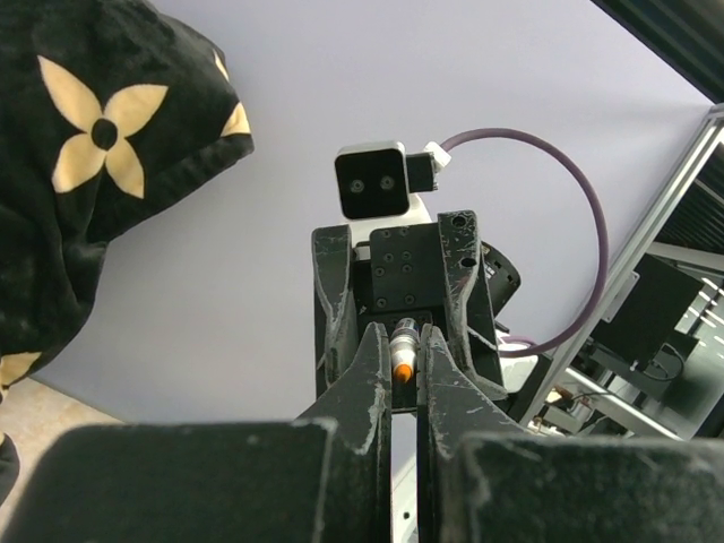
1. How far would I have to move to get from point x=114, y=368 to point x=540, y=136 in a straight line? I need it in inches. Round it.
31 inches.
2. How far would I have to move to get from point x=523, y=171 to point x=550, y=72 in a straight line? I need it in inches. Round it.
6 inches.
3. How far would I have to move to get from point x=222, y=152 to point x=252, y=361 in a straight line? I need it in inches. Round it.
14 inches.
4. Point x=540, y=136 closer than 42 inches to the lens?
Yes.
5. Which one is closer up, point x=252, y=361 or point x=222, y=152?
Point x=222, y=152.
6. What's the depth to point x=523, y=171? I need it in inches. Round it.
31 inches.
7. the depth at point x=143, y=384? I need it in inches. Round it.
33 inches.
